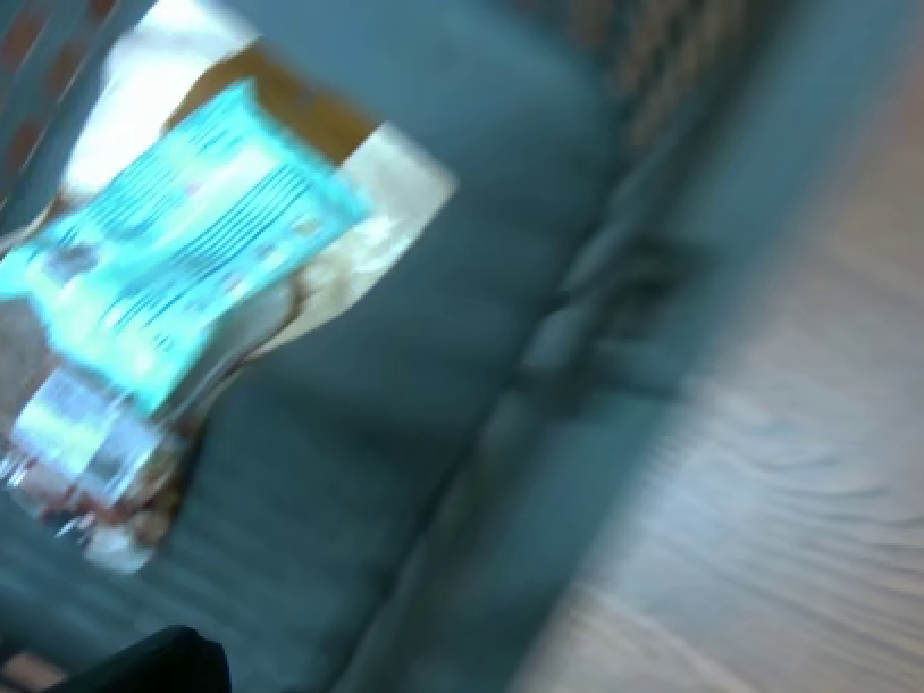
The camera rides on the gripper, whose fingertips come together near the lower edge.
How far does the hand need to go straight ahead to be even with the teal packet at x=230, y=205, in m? 0.246 metres
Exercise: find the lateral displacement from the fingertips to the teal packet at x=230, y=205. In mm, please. Left: 145 millimetres
